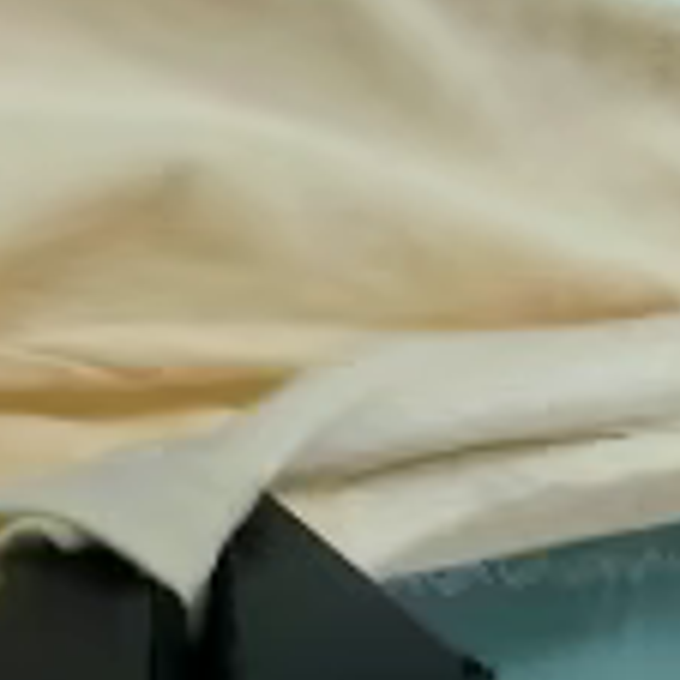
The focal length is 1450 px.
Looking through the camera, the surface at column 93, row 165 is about 11.5 in away.
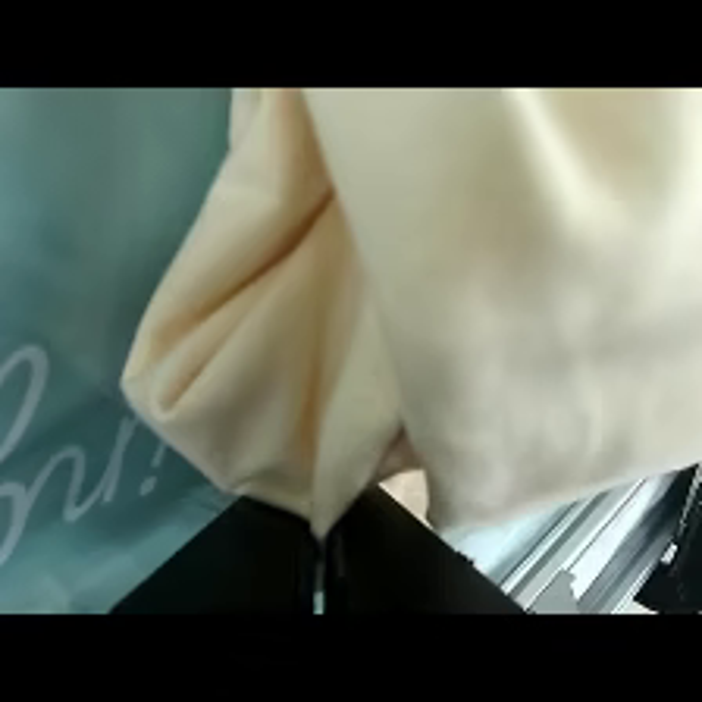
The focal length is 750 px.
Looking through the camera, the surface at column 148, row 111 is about 4.0 in away.
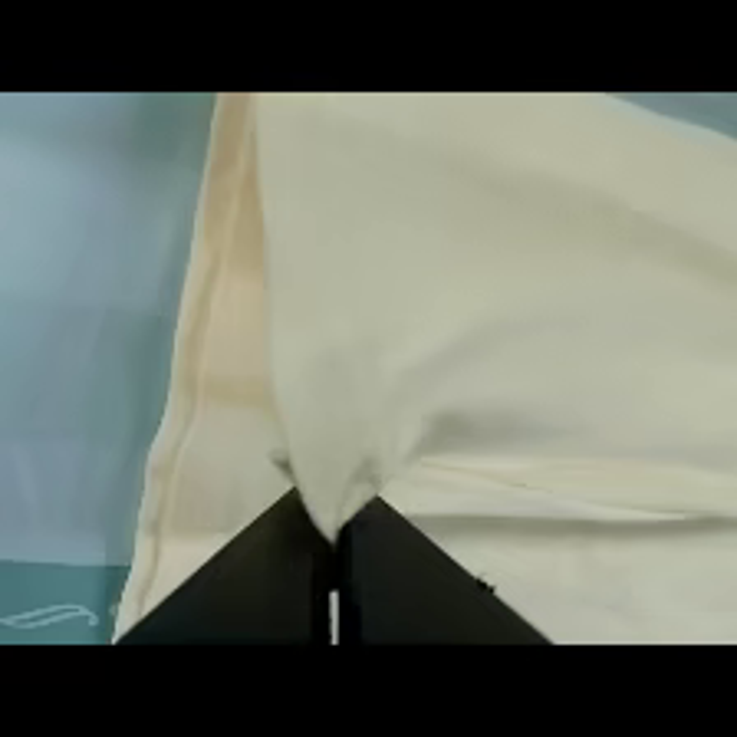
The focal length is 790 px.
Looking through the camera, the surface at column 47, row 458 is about 8.5 in away.
